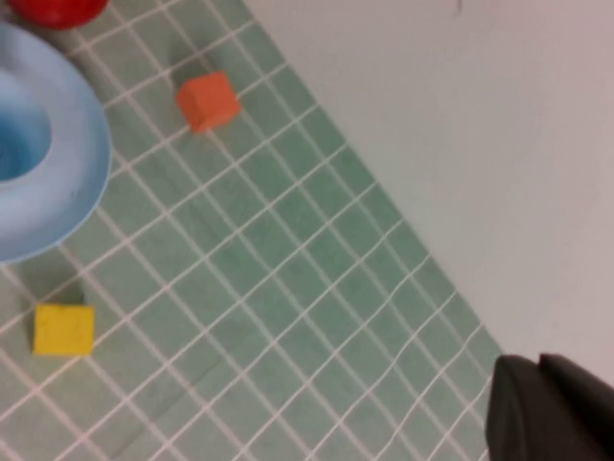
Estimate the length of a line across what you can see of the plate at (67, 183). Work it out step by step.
True size ≈ 15.0 cm
Edges: (55, 51), (55, 245)
Apparent size = 245 - 51 = 194 px
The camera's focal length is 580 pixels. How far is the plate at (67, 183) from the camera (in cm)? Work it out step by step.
Distance from the camera = focal length * true size / apparent size = 580 * 15.0 / 194 = 44.8 cm
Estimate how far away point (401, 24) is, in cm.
47.6
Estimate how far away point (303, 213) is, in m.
0.563
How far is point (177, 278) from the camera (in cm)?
48.9
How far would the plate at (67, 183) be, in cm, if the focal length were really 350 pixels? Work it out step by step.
Distance from the camera = focal length * true size / apparent size = 350 * 15.0 / 194 = 27.1 cm
